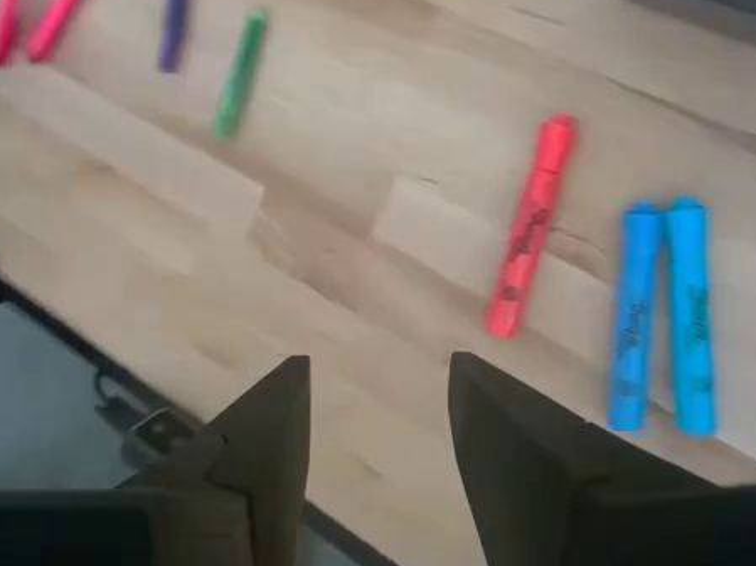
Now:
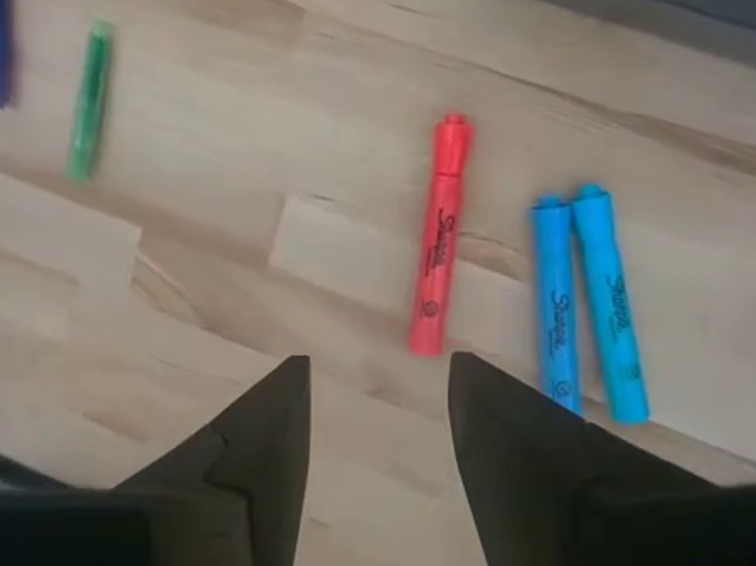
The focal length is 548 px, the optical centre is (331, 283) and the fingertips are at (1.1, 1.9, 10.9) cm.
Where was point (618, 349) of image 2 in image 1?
[692, 360]
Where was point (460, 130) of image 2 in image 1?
[565, 131]
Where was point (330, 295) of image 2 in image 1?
[421, 269]
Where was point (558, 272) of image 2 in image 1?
[640, 276]
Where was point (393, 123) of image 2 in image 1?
[503, 119]
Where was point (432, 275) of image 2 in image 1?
[515, 263]
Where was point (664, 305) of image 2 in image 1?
[749, 326]
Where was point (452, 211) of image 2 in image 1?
[545, 205]
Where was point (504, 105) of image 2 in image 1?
[615, 112]
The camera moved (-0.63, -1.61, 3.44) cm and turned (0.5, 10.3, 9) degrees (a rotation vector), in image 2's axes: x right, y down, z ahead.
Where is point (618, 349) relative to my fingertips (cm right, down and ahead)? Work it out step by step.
Match in image 1: (692, 360)
Lens distortion: small
With the camera's turn undone = (692, 360) rotated by (-0.5, -10.3, -9) degrees = (572, 313)
Disparity in x = 572 - 618 = -46 px
Pixels from centre = 572 - 331 = 241 px
Depth = (focal length * move right - pixels from centre * move ahead) / disparity = (548 * (-0.63) - 241 * 3.44) / (-46) = (-345.24 - 829.04) / (-46) = -1174.28 / (-46) = 25.5 cm
Right of the camera = (x - centre x) * depth / focal length = (618 - 331) * 25.5 / 548 = 13.4 cm
Down from the camera = (y - centre y) * depth / focal length = (349 - 283) * 25.5 / 548 = 3.1 cm
Offset = (right, down, depth) - fingertips = (13.4, 3.1, 25.5) - (1.1, 1.9, 10.9) = (12.3, 1.2, 14.6) cm
Between the fingers? no
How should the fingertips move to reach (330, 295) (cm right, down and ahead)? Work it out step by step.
Match in image 1: (421, 269)
Lens distortion: small
With the camera's turn undone = (421, 269) rotated by (-0.5, -10.3, -9) degrees = (319, 268)
Disparity in y = 268 - 295 = -27 px
Pixels from centre = 268 - 283 = -15 px
Depth = (focal length * move down - pixels from centre * move ahead) / disparity = (548 * (-1.61) - (-15) * 3.44) / (-27) = (-882.28 - (-51.6)) / (-27) = -830.68 / (-27) = 30.8 cm
Right of the camera = (x - centre x) * depth / focal length = (330 - 331) * 30.8 / 548 = -0.1 cm
Down from the camera = (y - centre y) * depth / focal length = (295 - 283) * 30.8 / 548 = 0.7 cm
Offset = (right, down, depth) - fingertips = (-0.1, 0.7, 30.8) - (1.1, 1.9, 10.9) = (-1.2, -1.2, 19.9) cm
Between the fingers? no
